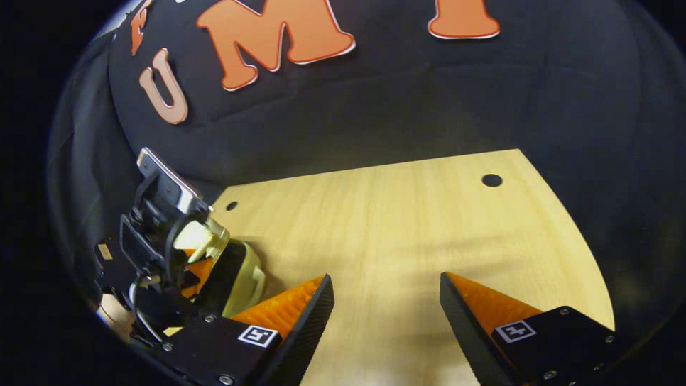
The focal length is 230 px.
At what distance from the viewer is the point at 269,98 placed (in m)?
0.526

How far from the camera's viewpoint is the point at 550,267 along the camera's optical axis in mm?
255

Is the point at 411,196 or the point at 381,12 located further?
the point at 411,196

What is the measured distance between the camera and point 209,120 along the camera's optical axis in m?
0.602

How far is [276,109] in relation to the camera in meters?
0.553

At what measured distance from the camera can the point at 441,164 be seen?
588 millimetres

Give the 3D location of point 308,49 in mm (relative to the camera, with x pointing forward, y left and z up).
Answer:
(410, 92, 357)

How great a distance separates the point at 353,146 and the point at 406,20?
0.398 m

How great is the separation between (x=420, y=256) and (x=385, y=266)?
0.069 m

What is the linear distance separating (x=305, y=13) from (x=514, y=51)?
1.569ft

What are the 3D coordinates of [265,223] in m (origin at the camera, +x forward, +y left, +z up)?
(0.649, 0.232, -0.105)

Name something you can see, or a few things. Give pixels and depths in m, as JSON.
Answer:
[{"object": "suitcase", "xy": [243, 274], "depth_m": 0.424}]

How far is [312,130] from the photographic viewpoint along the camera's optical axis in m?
0.594

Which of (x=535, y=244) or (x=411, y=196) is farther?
(x=411, y=196)

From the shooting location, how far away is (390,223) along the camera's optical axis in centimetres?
49.7

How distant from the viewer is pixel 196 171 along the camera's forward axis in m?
0.808

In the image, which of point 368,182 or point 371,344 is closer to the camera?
point 371,344

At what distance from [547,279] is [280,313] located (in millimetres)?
412
